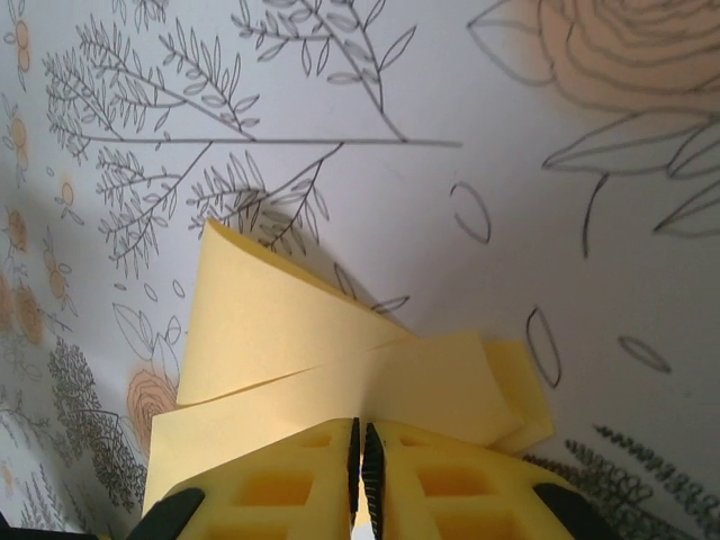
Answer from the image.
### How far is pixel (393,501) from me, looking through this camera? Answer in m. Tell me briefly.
Pixel (393,501) lies at roughly 0.062 meters from the camera.

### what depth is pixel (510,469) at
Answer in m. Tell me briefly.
The camera is separated from pixel (510,469) by 0.067 meters.

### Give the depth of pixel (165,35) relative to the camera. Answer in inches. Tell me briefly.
Along the camera's viewing axis, pixel (165,35) is 4.3 inches out.

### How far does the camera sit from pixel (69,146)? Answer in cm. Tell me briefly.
Along the camera's viewing axis, pixel (69,146) is 15.0 centimeters out.

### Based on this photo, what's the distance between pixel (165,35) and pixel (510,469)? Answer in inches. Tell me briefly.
Straight-line distance, pixel (165,35) to pixel (510,469): 4.9 inches.

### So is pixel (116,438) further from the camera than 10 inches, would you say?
No

